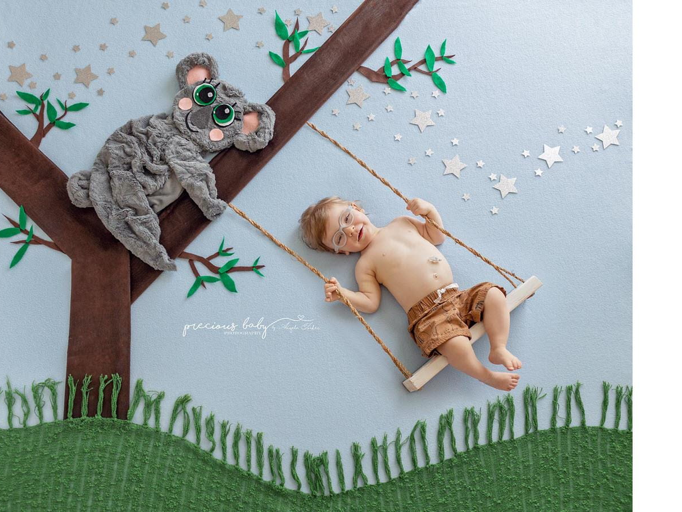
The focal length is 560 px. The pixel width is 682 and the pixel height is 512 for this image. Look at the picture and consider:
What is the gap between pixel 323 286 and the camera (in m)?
1.78

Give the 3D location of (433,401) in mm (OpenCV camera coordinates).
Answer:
(292, 460, 1781)

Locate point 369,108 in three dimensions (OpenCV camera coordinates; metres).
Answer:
(0.09, -0.49, 1.84)

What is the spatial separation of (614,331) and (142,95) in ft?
5.67

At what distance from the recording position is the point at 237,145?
5.82 ft

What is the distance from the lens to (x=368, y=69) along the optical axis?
6.06ft

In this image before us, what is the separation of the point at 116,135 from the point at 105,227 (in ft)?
0.97

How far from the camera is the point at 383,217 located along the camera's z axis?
181cm

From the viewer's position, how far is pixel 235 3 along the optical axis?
1.82m

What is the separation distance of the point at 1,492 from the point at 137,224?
92cm

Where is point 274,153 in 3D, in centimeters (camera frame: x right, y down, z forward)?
(-22, -33, 180)

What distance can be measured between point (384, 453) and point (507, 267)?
713mm

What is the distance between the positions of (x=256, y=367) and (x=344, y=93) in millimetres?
937

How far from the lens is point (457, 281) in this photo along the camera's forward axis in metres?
1.82

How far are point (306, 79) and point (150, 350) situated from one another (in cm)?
101

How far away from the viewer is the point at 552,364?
183 cm

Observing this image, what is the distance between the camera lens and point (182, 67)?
1773 mm

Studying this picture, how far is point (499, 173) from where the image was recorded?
1.86 metres
